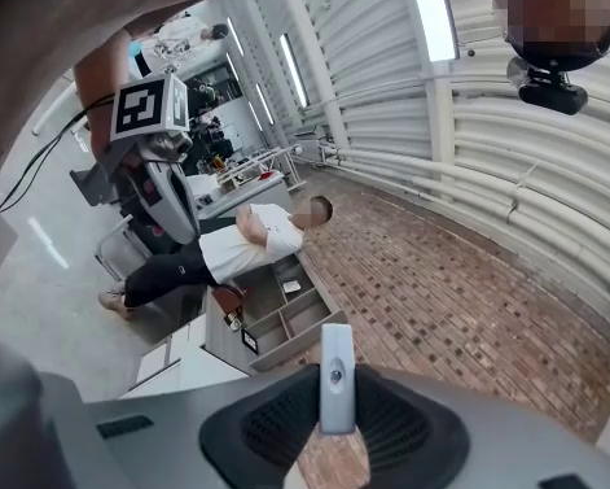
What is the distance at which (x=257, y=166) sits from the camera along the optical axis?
3013 millimetres

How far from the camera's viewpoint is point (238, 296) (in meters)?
1.145

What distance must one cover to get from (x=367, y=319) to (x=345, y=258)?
1.944 feet

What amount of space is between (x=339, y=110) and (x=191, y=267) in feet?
10.038

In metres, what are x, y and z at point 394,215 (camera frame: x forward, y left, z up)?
(1.748, -0.839, 0.289)

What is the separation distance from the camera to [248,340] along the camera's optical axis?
44.17 inches

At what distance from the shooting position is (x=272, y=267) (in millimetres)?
1620

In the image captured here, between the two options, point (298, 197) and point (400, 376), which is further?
point (298, 197)

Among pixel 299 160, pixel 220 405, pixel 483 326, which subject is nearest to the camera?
pixel 220 405

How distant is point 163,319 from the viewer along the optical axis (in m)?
1.409

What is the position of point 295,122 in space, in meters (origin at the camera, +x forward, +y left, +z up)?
(4.632, 0.292, 3.036)

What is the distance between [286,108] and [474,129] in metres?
4.540

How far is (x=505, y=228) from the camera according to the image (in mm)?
925

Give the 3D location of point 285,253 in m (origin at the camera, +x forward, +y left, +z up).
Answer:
(1.165, 0.115, -0.052)

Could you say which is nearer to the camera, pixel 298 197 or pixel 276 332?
pixel 276 332

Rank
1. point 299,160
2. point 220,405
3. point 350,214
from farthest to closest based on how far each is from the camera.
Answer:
point 299,160, point 350,214, point 220,405

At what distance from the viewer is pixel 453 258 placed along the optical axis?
1.112 m

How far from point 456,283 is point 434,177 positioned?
3.614 feet

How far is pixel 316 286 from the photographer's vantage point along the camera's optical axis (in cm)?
124.9

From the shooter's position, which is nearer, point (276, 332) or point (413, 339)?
point (413, 339)

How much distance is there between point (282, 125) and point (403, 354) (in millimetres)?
6307

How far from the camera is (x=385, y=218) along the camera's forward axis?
1.775m

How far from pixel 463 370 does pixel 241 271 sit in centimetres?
131.1
